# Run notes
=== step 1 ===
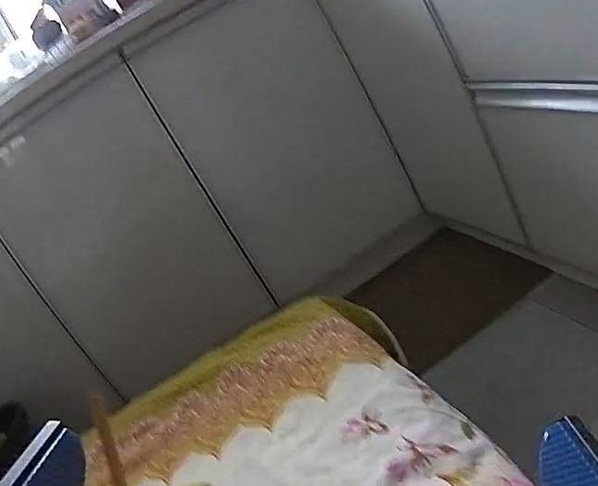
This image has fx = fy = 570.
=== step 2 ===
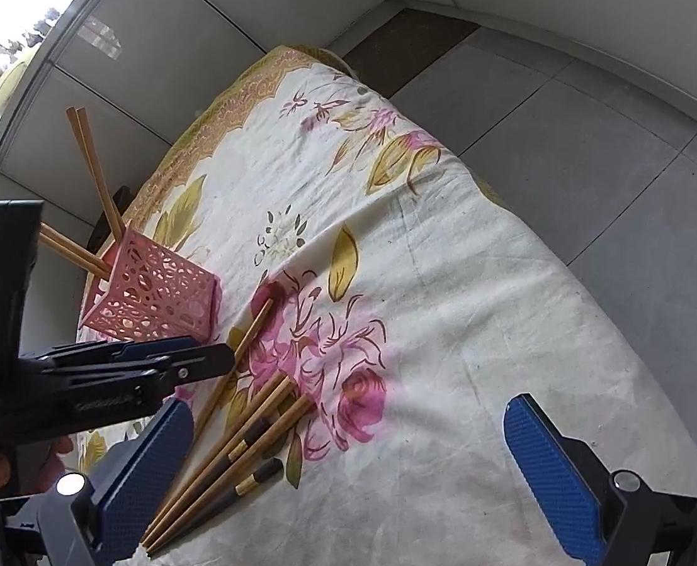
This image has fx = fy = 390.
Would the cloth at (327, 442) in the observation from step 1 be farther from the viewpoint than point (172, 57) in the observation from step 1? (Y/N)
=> N.
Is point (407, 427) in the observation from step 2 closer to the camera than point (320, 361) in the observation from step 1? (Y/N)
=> Y.
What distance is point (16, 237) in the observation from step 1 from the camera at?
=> ~104.7 centimetres.
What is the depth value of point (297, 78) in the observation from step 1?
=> ~115.3 centimetres.
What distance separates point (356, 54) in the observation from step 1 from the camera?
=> ~113.4 centimetres.
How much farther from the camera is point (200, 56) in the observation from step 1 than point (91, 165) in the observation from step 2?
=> 83.4 centimetres.
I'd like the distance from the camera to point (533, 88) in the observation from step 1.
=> ~69.7 centimetres.
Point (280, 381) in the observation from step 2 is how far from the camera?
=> ~24.0 centimetres.
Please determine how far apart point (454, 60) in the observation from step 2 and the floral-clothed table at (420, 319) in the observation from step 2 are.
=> ~83.4 centimetres.
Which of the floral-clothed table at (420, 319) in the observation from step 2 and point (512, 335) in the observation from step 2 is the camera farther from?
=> The floral-clothed table at (420, 319) in the observation from step 2.
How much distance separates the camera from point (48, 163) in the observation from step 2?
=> ~91.4 centimetres.
